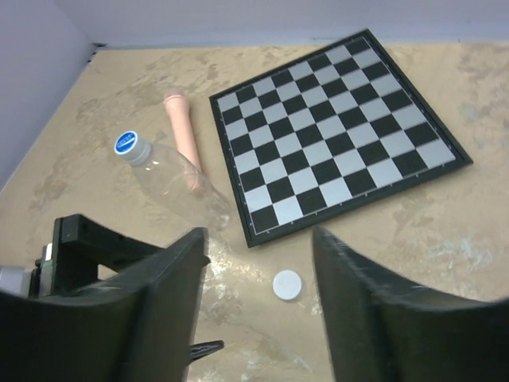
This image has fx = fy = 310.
The axial distance from the jaws to the small bottle is 157 millimeters.
For alignment with the small bottle, the direction of travel is left.
Horizontally, the chessboard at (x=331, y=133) is offset from the gripper to the right.
The forward distance from the fingertips along the gripper's pointing direction to the chessboard is 298 millimeters.
